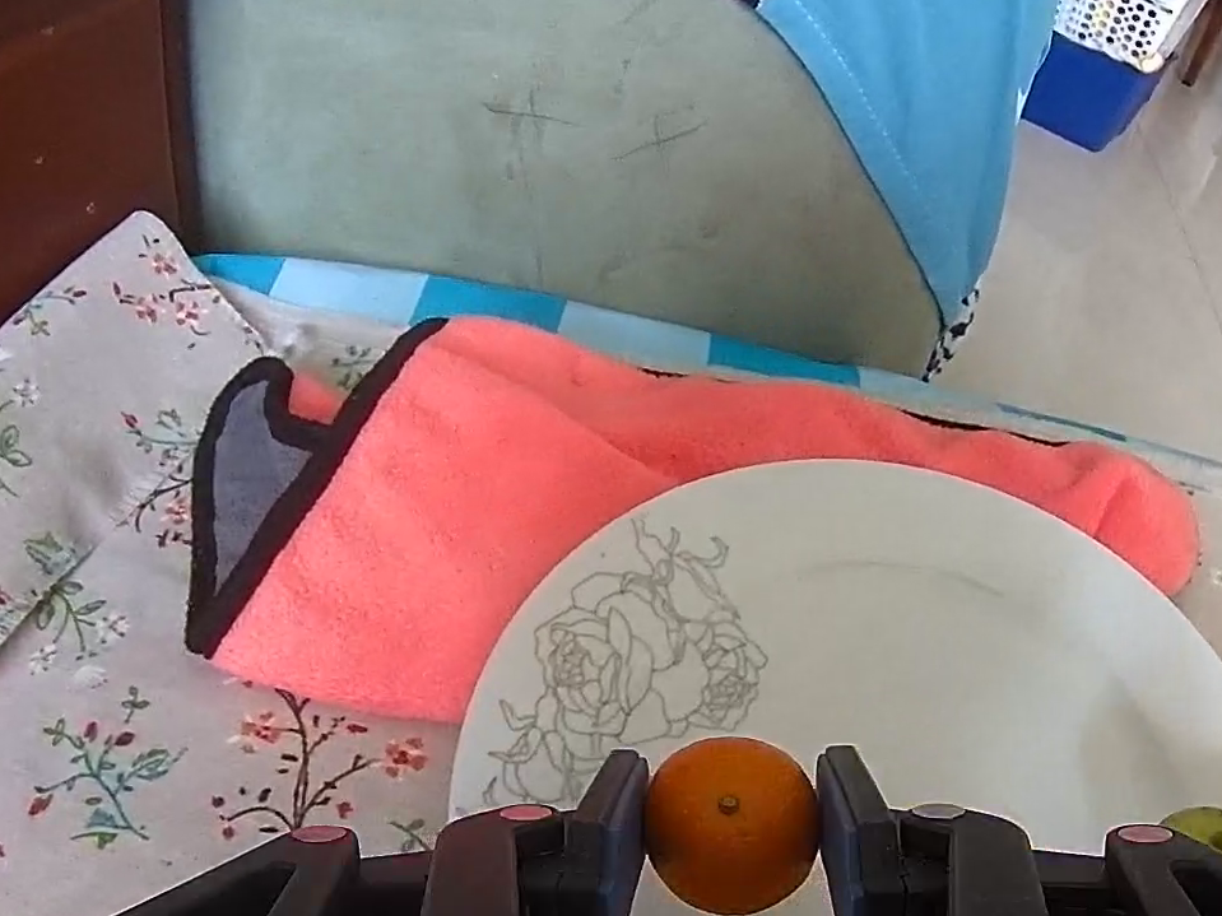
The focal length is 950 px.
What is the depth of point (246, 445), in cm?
24.8
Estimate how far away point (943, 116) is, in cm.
28.3
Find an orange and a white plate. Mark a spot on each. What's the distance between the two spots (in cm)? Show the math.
Orange: pixel (728, 804), depth: about 14.0 cm
White plate: pixel (919, 619), depth: about 24.4 cm
Gap across the image: about 5.2 cm
Depth gap = 24.4 - 14.0 = 10.4 cm
Straight-line distance = sqrt(gap across the image^2 + depth gap^2) = sqrt(5.2^2 + 10.4^2) = 11.6 cm
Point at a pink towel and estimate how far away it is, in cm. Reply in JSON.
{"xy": [367, 551], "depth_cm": 21.3}
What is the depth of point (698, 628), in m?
0.23
